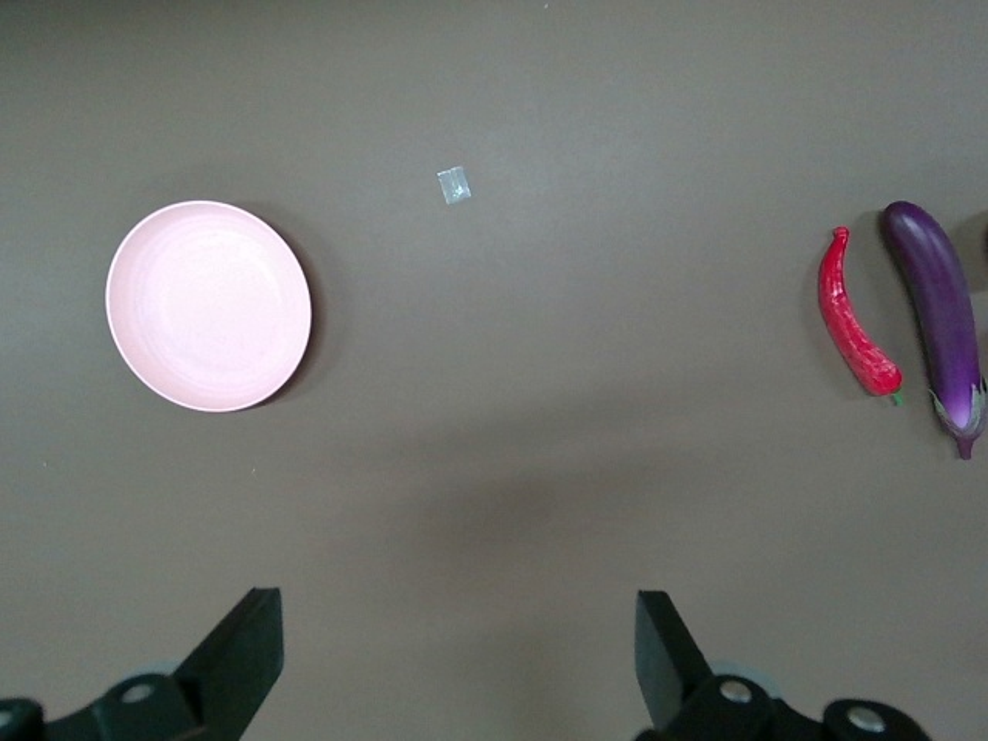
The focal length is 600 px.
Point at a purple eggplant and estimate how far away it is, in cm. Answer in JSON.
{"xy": [920, 247], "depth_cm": 51.3}
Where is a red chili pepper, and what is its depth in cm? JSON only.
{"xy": [876, 371], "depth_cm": 54.3}
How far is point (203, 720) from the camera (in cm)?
10.9
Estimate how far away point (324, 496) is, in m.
0.608
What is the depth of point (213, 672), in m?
0.115
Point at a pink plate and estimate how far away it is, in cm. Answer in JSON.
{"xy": [207, 292], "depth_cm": 57.5}
